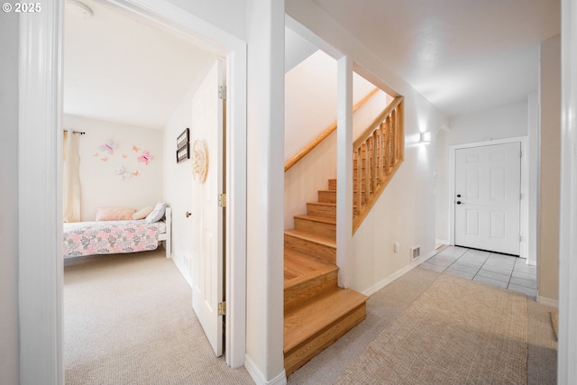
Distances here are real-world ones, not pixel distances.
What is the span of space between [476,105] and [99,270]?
21.1 feet

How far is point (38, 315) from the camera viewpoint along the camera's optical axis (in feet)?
2.63

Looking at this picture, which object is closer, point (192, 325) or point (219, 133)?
point (219, 133)

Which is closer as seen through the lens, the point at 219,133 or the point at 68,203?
the point at 219,133

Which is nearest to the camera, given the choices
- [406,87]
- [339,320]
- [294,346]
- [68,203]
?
[294,346]

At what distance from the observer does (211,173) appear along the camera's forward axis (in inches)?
60.6

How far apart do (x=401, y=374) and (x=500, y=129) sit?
445cm

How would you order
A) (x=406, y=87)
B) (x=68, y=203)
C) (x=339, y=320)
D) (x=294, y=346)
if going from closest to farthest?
1. (x=294, y=346)
2. (x=339, y=320)
3. (x=406, y=87)
4. (x=68, y=203)

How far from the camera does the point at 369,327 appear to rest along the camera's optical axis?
1727 mm

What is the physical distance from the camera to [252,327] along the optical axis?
4.23 feet

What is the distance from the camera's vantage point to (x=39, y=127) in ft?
2.58

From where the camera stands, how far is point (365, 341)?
157 cm

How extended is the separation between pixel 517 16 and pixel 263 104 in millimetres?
2342

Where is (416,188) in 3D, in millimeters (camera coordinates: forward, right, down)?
(3031, 1841, -52)

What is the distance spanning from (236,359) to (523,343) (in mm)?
2050

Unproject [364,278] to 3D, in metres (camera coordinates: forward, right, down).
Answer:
(2.20, 0.79, 0.89)

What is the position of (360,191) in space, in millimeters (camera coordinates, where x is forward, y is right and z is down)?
(2264, 767, -10)

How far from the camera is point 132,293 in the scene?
2.32 metres

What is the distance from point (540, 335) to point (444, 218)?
3034 mm

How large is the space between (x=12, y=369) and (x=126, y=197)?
4180 mm

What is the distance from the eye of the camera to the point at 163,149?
14.5ft

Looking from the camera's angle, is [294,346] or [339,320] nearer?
[294,346]

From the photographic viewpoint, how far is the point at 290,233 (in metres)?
2.59
